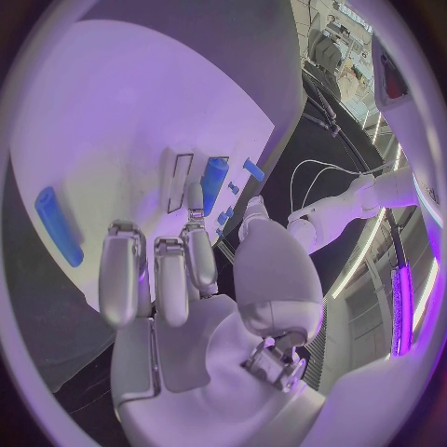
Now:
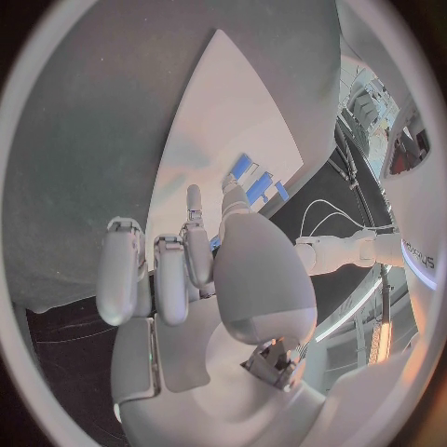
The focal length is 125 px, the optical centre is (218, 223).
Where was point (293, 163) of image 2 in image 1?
[261, 130]
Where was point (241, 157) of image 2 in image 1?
[157, 160]
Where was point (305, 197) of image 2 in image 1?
[288, 164]
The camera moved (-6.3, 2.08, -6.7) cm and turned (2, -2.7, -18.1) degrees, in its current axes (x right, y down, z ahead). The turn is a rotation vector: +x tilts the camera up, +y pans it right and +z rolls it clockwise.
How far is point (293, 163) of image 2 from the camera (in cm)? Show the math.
In image 1: (261, 130)
Lens distortion: too large to triangulate
Estimated depth ≈ 28.3 cm
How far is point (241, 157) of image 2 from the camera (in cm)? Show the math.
In image 1: (157, 160)
Lens distortion: too large to triangulate
Estimated depth ≈ 16.2 cm
